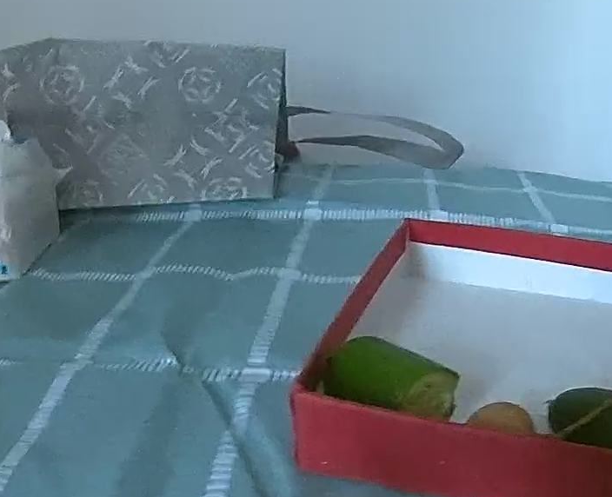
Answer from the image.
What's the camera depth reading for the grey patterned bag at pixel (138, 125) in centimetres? Around 49 centimetres.
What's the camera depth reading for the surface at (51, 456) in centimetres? Around 23 centimetres.
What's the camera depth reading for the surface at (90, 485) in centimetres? Around 22 centimetres.
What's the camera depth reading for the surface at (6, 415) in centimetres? Around 26 centimetres.
